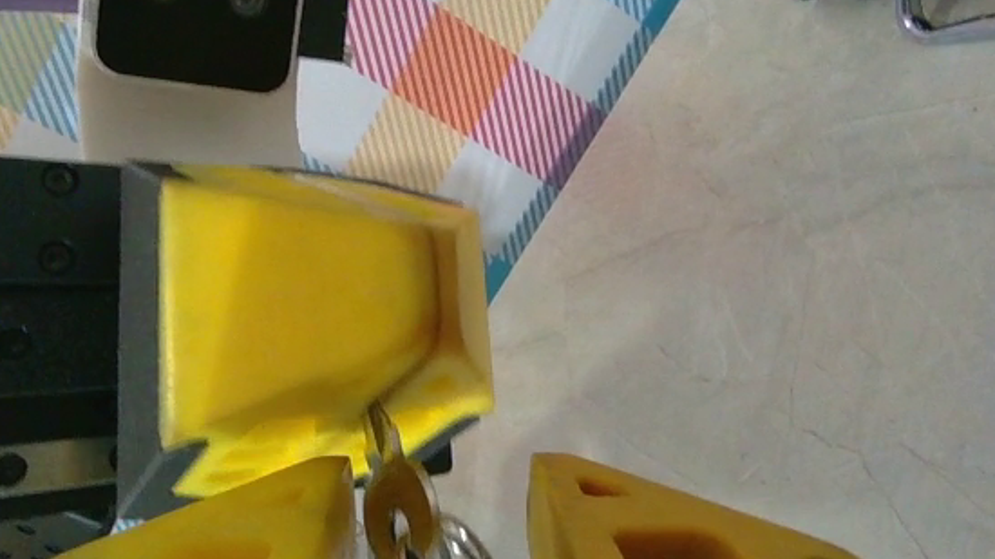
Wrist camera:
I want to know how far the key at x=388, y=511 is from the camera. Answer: 9.0 centimeters.
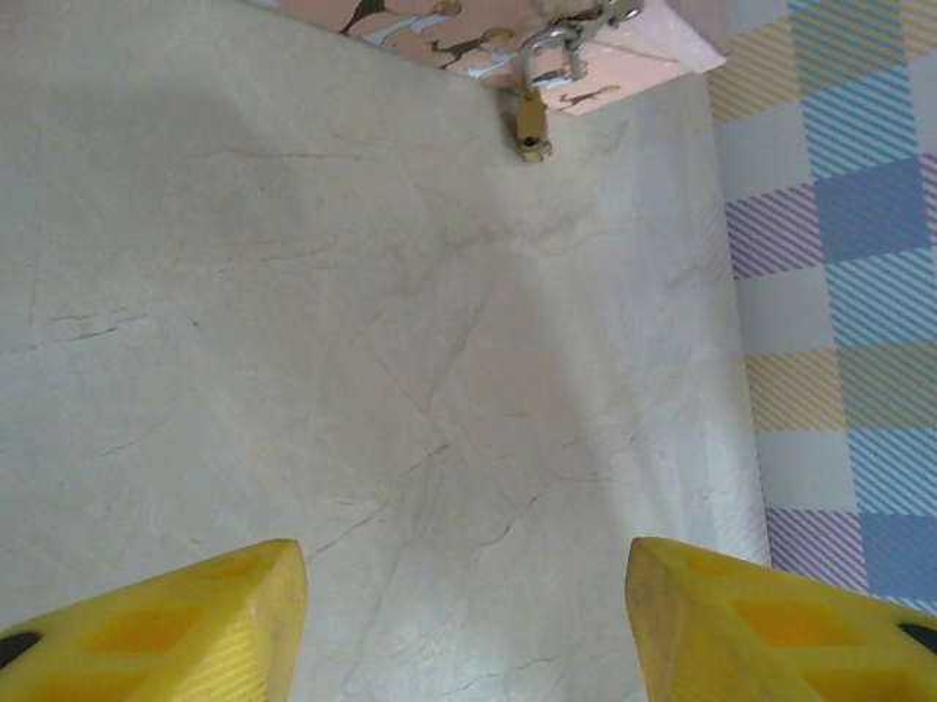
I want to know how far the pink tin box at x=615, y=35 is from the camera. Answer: 23.3 centimeters.
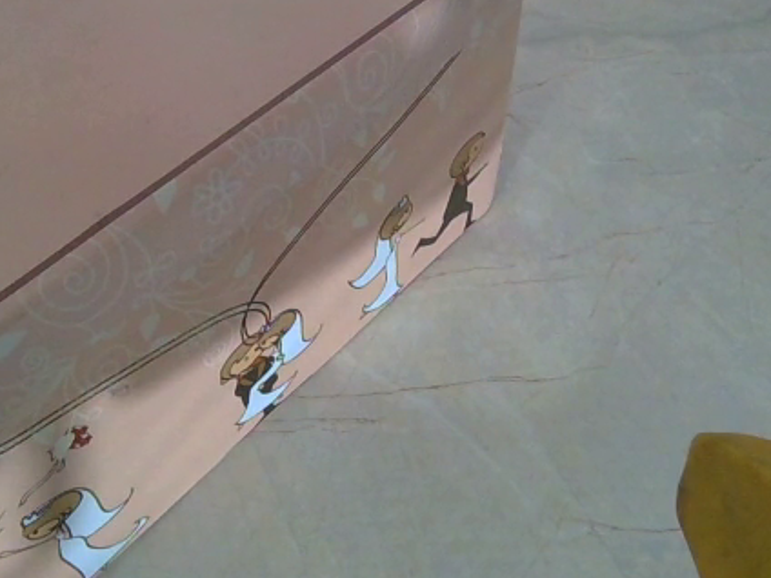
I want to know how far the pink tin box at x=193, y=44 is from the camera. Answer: 12.2 centimeters.
